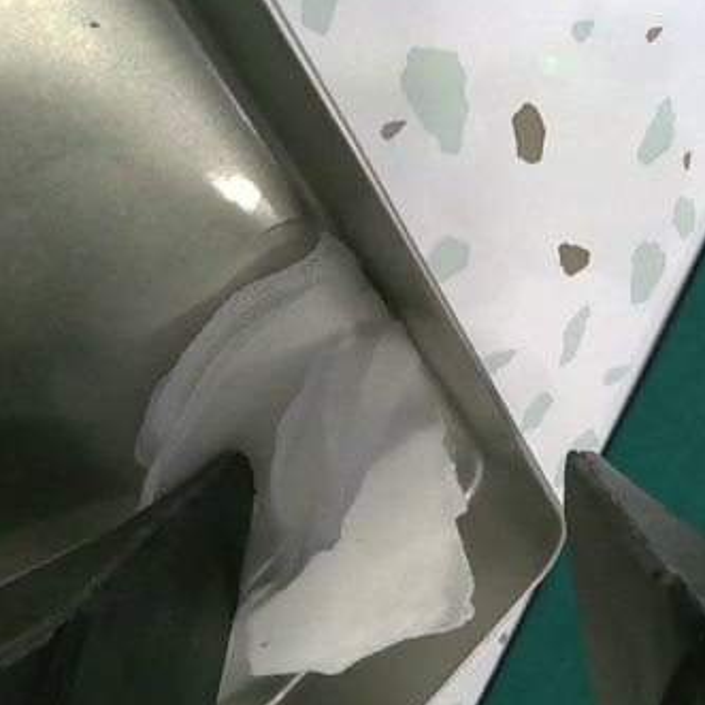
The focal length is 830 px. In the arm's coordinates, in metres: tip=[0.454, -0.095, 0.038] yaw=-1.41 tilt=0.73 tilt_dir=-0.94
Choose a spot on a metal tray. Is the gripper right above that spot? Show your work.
Metal tray: at (50, 124)
Spot straight below the gripper: (408, 461)
Gap right in the picture ≈ -0.041 m
Gap up in the picture ≈ 0.063 m
Picture right, in the arm's axes = (cos(yaw), sin(yaw)) = (cos(-1.41), sin(-1.41)) = (0.160, -0.987)
Picture up, in the arm's axes = (-sin(yaw), cos(yaw)) = (0.987, 0.160)
Move = gap right · picture right + gap up · picture up = -0.041 · (0.160, -0.987) + 0.063 · (0.987, 0.160) = (0.056, 0.051) m
New position = tip + move = (0.454, -0.095) + (0.056, 0.051) = (0.510, -0.044) m
Length of the move = √(0.056² + 0.051²) = 0.076 m
Lined up (within 0.02 m)? 0.076 ≥ 0.02, so no
